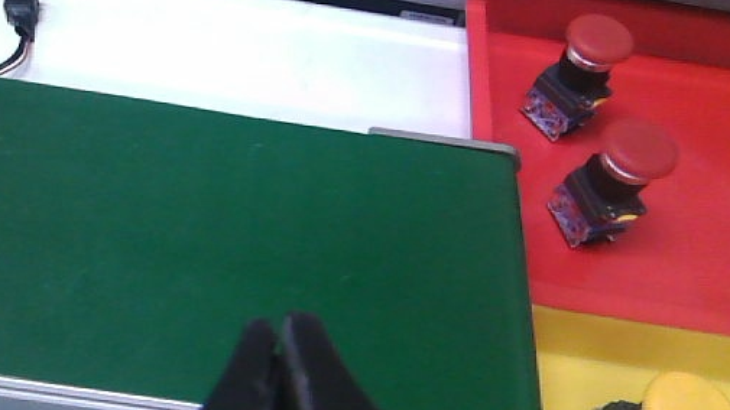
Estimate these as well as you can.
[request] Should the operator aim the camera further right or left to frame the red tray at 672,270 in the middle?
[reply] Right.
[request] To push the red tray at 672,270 off the farther of the photo's left and right edges, which side of it do I poke, right or left?
[reply] Right.
